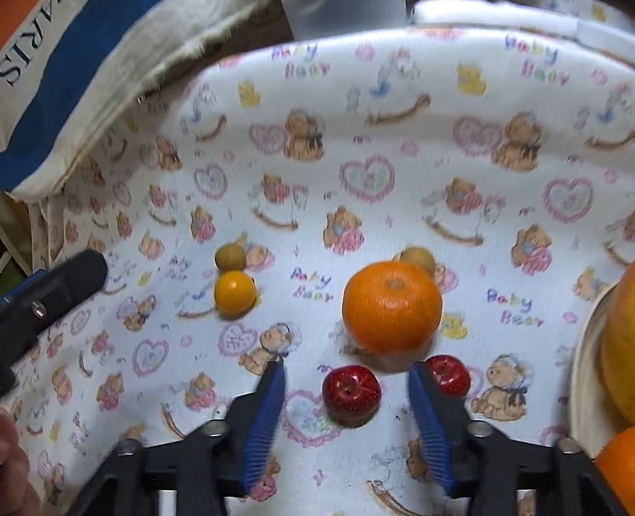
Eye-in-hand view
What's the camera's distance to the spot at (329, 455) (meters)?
0.123
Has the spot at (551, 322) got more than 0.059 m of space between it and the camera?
Yes
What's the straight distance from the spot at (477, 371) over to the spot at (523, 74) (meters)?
0.159
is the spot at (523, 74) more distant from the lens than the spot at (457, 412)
Yes
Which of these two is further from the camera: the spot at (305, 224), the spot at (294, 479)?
spot at (305, 224)
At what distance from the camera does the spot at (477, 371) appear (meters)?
0.136
